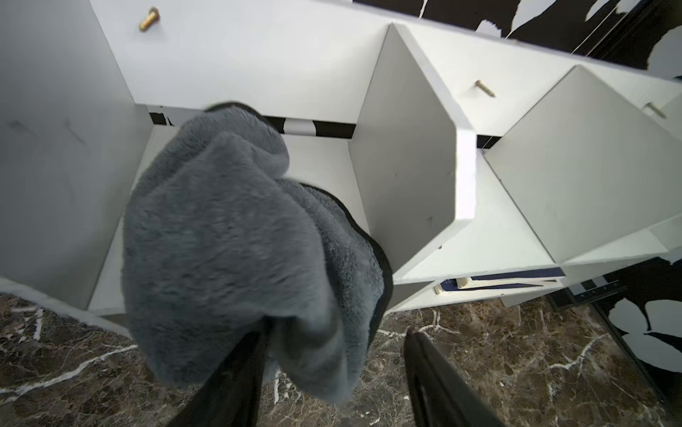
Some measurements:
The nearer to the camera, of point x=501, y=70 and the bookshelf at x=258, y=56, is the bookshelf at x=258, y=56.
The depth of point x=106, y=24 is fifteen centimetres.
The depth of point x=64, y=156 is thirteen centimetres.
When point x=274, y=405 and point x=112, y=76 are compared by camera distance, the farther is point x=274, y=405.
